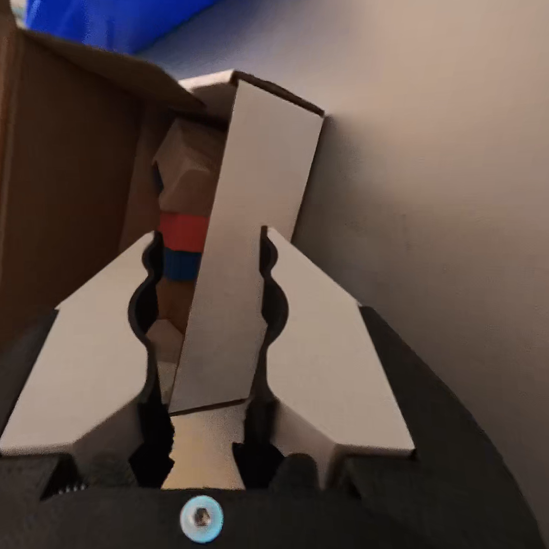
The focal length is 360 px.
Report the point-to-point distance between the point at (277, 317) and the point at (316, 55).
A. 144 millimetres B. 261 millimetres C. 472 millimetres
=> A.
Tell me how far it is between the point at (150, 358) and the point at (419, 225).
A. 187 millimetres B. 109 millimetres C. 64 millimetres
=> B.
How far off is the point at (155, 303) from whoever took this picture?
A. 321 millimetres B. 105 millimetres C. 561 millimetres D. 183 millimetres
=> B.
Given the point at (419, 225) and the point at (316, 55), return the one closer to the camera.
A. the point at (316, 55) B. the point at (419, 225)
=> B.
